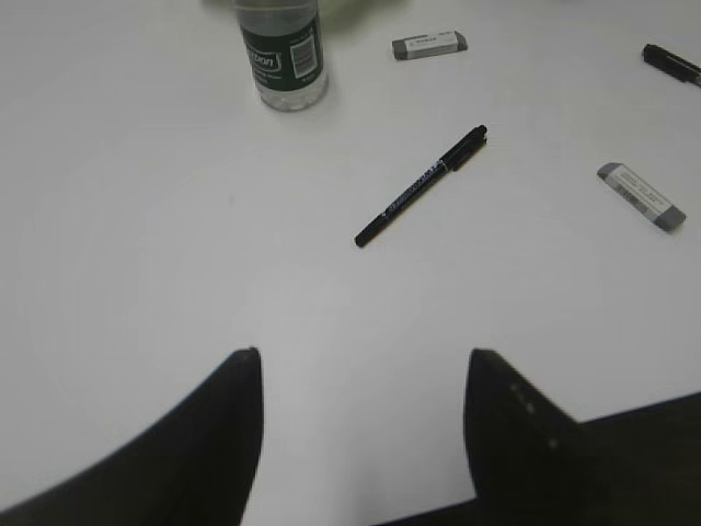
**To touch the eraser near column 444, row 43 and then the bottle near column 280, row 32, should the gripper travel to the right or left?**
Left.

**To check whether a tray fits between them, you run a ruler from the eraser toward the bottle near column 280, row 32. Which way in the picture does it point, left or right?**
Left.

